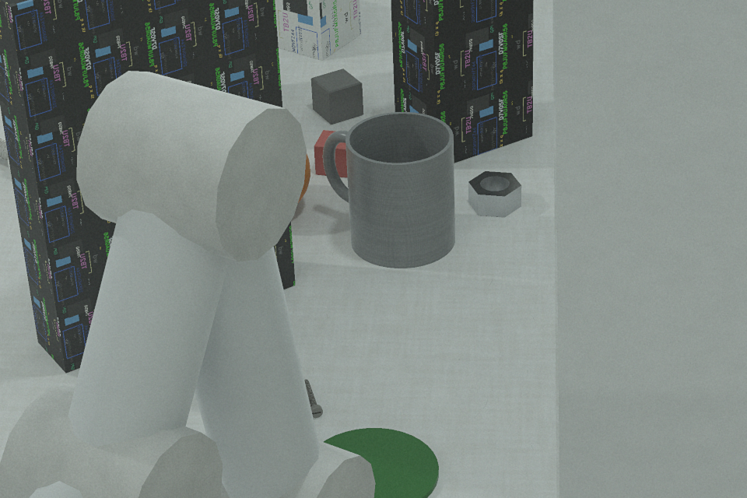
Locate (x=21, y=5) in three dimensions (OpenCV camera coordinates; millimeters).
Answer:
(-232, -160, 1284)

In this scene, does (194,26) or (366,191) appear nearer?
(194,26)

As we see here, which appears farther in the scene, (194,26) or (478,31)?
(478,31)

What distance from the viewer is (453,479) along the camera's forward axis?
132.0 cm

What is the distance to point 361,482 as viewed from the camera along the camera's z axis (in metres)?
1.088

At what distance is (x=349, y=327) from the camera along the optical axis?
1477 millimetres

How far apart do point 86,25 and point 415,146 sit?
35.0 cm

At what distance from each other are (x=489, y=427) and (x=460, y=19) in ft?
1.308

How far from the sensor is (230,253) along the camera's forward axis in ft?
2.974

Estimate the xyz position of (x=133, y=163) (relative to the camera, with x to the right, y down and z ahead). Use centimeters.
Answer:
(-11.2, -4.0, 90.5)

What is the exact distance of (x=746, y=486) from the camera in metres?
2.683

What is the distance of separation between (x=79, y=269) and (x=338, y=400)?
0.209 metres

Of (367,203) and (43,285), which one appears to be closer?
(43,285)

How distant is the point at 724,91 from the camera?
143.69 inches

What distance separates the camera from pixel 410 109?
168.1cm

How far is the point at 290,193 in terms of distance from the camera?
939 mm

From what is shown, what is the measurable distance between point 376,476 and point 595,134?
89.63 inches
